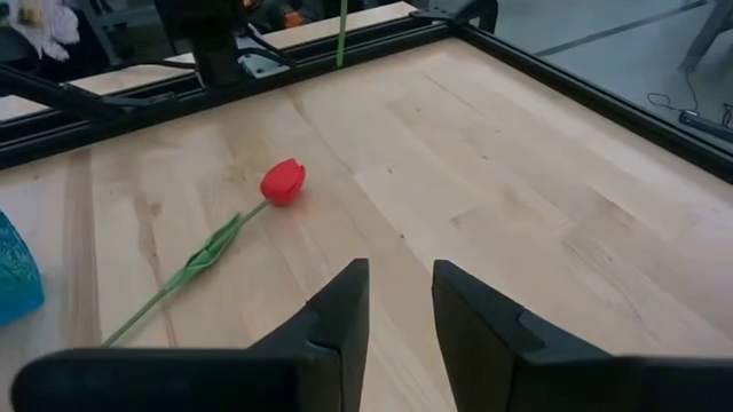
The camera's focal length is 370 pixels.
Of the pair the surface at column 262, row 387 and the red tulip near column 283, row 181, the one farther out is the red tulip near column 283, row 181.
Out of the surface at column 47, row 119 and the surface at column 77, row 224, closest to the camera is the surface at column 77, row 224.
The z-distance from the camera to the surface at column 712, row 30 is 216 cm.
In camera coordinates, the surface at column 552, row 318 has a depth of 26 cm.
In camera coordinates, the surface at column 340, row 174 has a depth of 38 cm.
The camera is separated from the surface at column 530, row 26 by 267 cm.
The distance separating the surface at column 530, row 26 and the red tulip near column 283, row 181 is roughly 295 cm.
